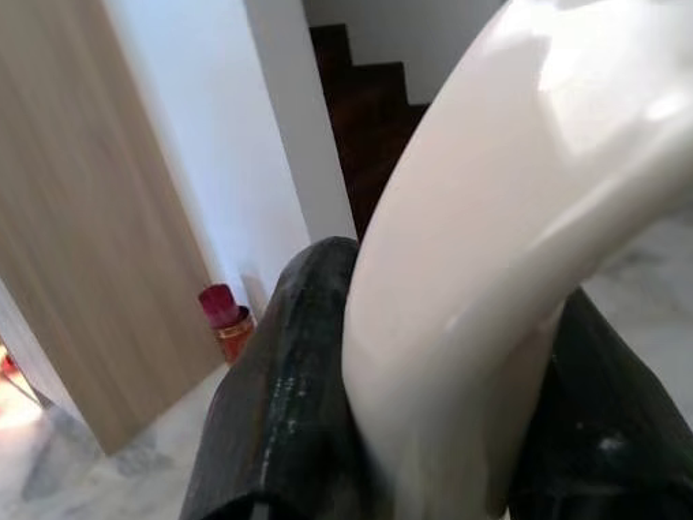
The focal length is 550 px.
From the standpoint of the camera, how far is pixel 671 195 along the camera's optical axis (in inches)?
2.52

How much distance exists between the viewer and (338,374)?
0.06 metres

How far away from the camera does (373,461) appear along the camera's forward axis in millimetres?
62

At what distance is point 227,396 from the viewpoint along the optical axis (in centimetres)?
6.4

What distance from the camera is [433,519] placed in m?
0.07

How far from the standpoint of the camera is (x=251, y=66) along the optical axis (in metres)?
0.98

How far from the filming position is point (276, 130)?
101.8 centimetres

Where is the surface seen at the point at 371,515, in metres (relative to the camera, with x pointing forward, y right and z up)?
(0.065, 0.003, -0.030)

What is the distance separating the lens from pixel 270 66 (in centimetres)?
97.4

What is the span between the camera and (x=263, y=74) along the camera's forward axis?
38.26 inches
